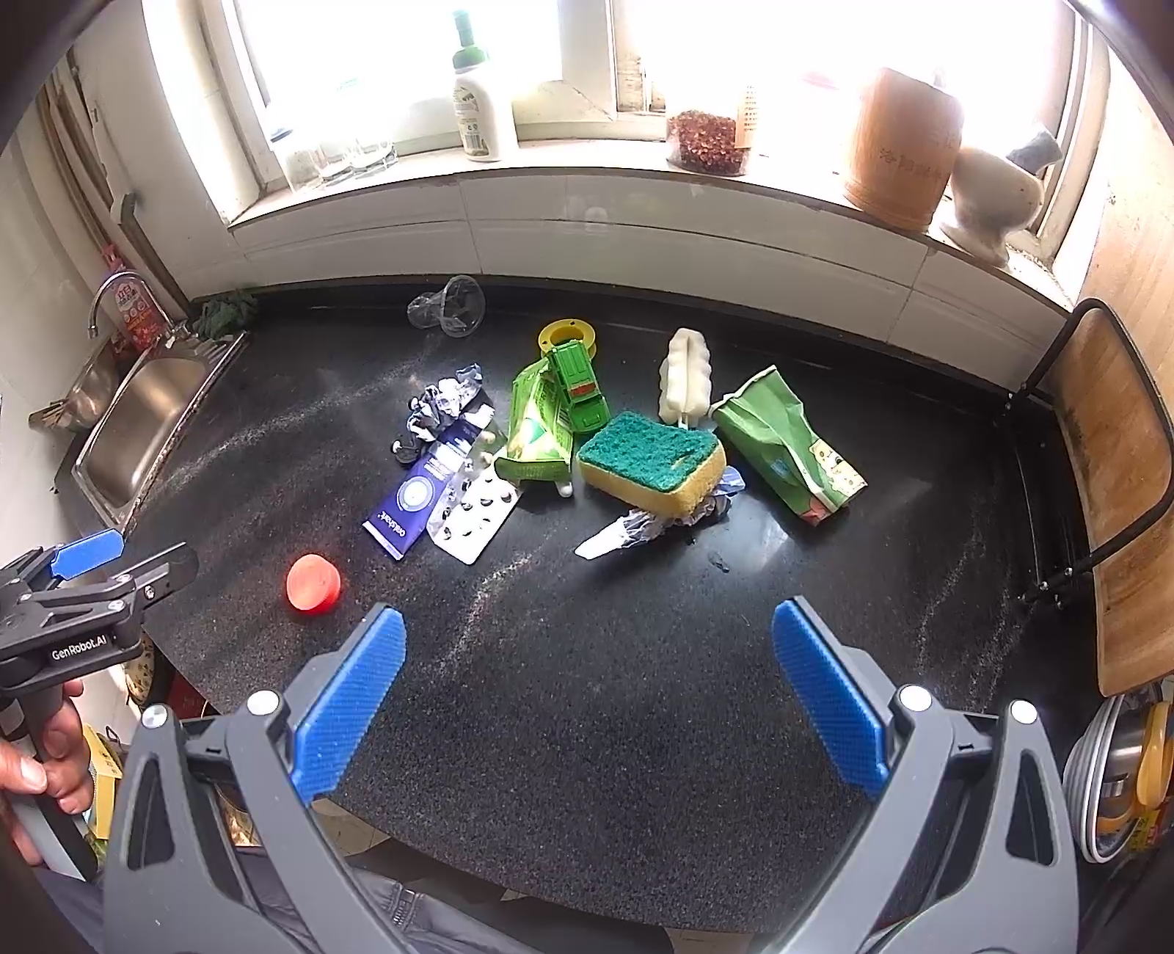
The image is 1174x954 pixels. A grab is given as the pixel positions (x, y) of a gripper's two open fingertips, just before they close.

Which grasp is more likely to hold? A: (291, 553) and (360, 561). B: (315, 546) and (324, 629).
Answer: B

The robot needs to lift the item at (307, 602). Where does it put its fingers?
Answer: [[300, 623], [333, 551]]

